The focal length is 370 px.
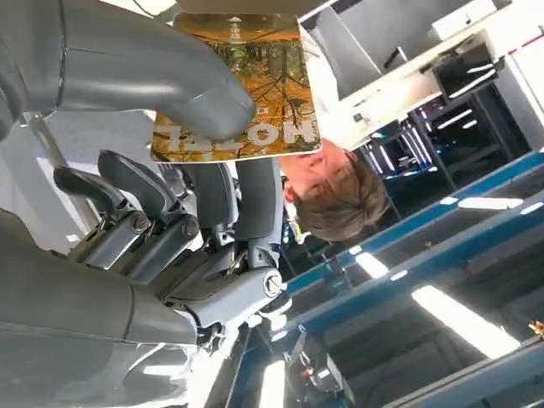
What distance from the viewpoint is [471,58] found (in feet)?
8.851

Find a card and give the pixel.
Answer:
[247,82]

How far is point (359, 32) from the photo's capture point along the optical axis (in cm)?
266.4

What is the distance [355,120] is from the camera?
2898 millimetres

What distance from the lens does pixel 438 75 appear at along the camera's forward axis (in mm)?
2791

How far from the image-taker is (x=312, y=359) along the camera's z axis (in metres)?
2.204

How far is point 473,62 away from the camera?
2.694m

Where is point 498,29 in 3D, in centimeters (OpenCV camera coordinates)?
(147.3, -114.3, 248.9)

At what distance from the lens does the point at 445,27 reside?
238.7 centimetres

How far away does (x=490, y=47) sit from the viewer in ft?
8.421
